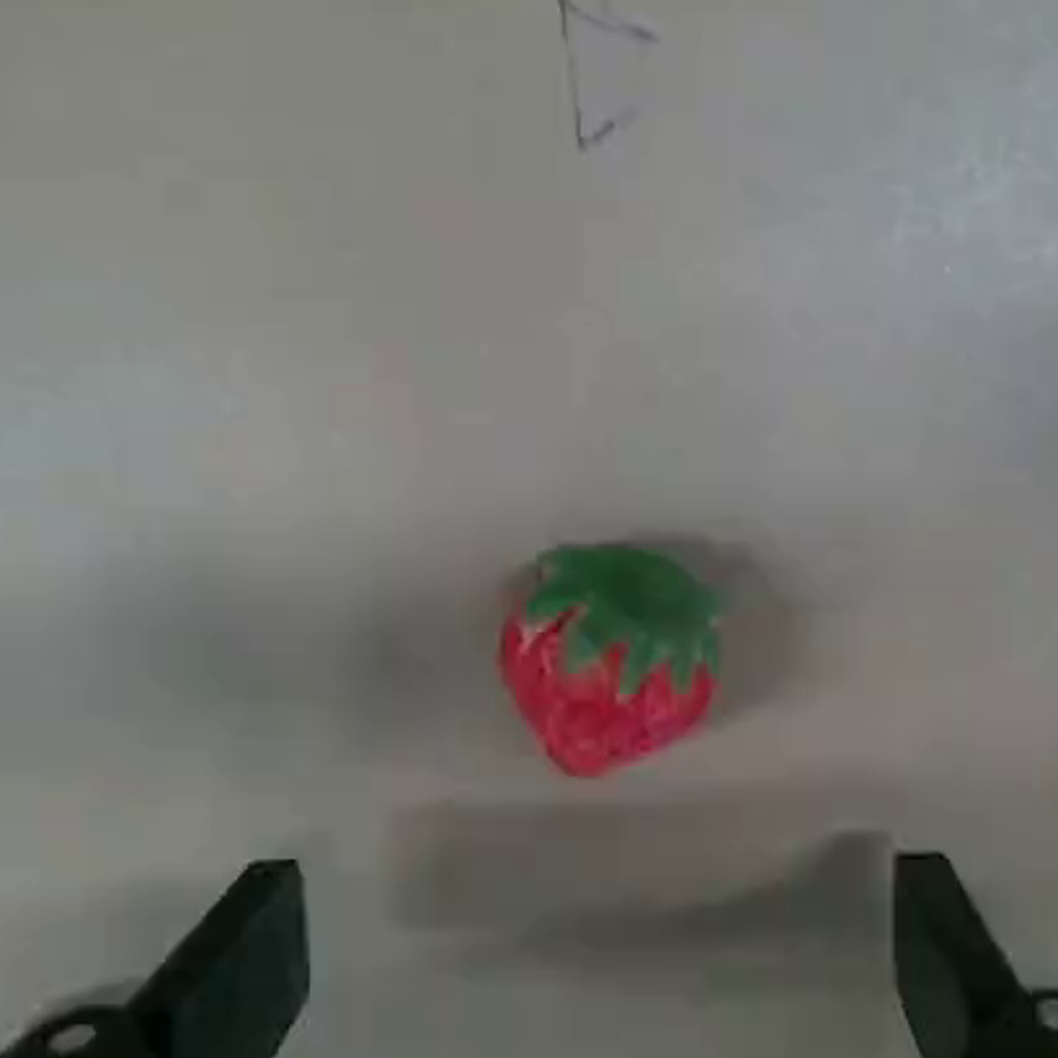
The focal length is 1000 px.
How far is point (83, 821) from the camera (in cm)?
16.4
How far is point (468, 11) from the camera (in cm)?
15.0
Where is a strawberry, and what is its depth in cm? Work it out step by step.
Position in the image: (612, 643)
Endpoints: (610, 545), (610, 767)
Span in pixels = 767 − 545 = 222 px
Physical span ≈ 3.2 cm
Distance from the camera = focal length × physical span / span in pixels = 1000 × 3.2 / 222 = 14.4 cm
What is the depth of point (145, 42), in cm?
15.2
